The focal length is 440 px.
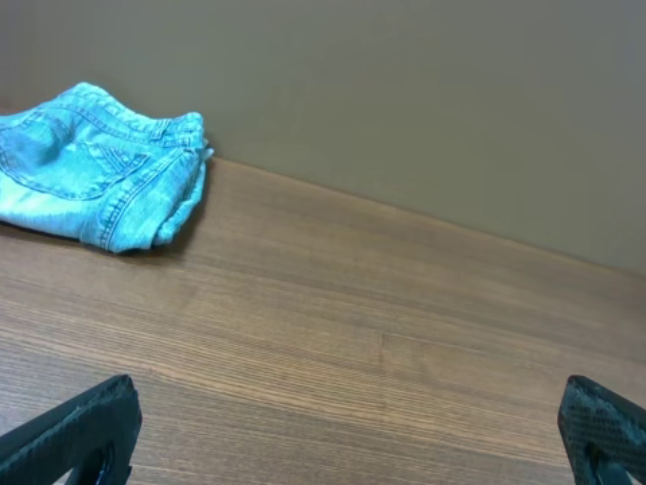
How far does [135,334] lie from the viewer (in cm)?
31.8

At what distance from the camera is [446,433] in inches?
12.28

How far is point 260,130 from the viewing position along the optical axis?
573 millimetres

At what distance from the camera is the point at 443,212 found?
2.009 ft

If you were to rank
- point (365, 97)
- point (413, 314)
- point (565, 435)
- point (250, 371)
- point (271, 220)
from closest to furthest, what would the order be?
point (565, 435) → point (250, 371) → point (413, 314) → point (271, 220) → point (365, 97)

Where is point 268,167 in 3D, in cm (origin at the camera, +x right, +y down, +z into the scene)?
(-7.3, -10.1, 60.0)

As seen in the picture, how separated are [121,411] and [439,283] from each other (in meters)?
0.425

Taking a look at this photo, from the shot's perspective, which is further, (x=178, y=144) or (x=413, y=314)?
(x=178, y=144)

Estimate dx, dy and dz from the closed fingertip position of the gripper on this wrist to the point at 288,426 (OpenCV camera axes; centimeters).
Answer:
(-2.8, 8.6, 19.1)

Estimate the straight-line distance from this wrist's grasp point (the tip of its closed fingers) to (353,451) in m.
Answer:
0.214

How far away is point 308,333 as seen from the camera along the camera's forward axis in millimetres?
363

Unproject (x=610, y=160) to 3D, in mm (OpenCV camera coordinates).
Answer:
(382, -108, 551)

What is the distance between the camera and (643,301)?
0.584 meters

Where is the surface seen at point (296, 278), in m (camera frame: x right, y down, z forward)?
(-0.024, 0.034, 0.422)

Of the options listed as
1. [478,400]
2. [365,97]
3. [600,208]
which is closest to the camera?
[478,400]

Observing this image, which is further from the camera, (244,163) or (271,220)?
(244,163)

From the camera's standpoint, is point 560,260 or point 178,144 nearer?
point 178,144

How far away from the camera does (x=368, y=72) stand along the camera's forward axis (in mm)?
521

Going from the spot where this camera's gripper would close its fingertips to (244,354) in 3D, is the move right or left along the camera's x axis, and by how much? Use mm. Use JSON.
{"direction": "left", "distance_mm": 64}

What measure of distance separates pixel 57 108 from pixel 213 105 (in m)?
0.167

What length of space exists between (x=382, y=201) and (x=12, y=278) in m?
0.425

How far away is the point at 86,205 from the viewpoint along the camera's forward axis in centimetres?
38.2

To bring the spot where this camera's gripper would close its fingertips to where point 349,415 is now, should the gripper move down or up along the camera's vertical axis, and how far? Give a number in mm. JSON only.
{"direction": "down", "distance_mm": 87}

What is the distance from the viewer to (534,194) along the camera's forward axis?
0.586 metres

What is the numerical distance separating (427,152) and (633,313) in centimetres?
34.7

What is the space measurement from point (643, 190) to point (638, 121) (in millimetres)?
103

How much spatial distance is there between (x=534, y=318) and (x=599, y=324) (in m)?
0.101
